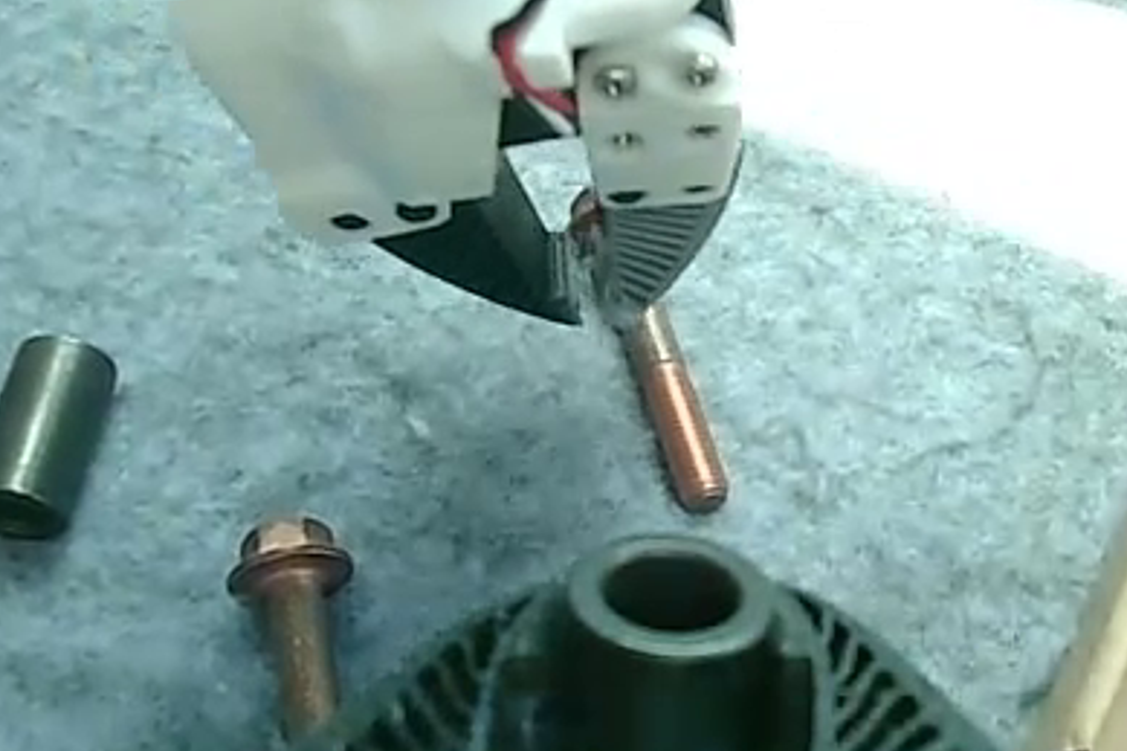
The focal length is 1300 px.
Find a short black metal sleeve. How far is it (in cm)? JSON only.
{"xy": [36, 456], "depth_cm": 22.8}
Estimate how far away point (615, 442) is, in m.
0.255
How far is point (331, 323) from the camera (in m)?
0.267
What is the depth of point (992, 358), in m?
0.274
